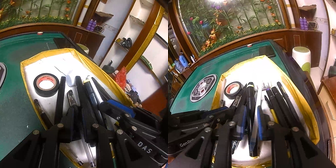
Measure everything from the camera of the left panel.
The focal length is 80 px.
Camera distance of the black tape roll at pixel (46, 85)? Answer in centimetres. 17.5 centimetres
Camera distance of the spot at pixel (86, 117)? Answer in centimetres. 9.4 centimetres
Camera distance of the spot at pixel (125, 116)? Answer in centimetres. 9.0 centimetres
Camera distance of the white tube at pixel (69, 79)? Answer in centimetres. 19.1 centimetres
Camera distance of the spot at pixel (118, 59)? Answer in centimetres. 118.6 centimetres
